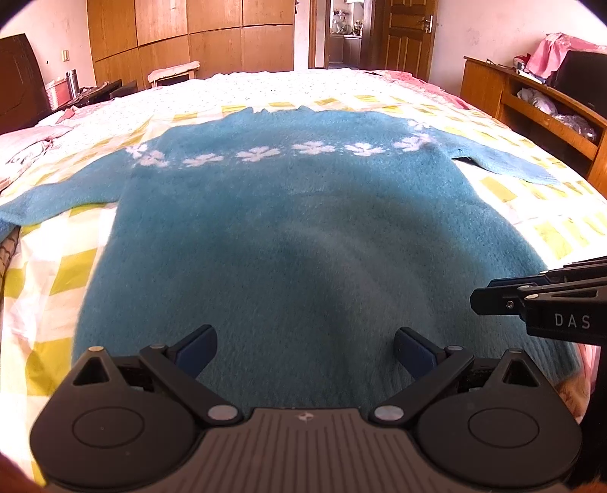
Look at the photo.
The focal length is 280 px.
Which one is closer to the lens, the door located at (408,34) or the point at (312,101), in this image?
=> The point at (312,101).
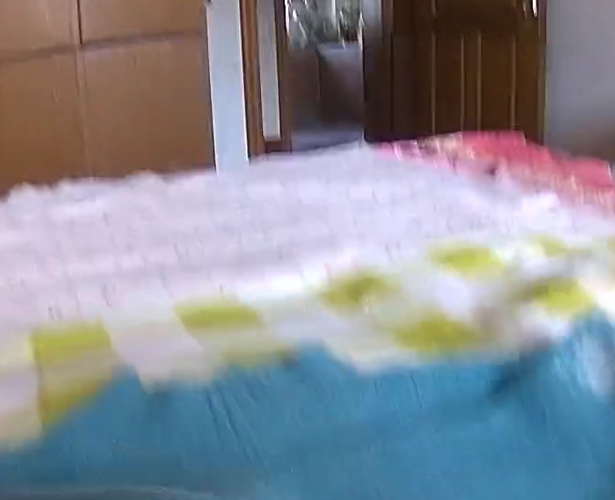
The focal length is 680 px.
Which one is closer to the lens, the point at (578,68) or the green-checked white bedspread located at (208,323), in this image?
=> The green-checked white bedspread located at (208,323).
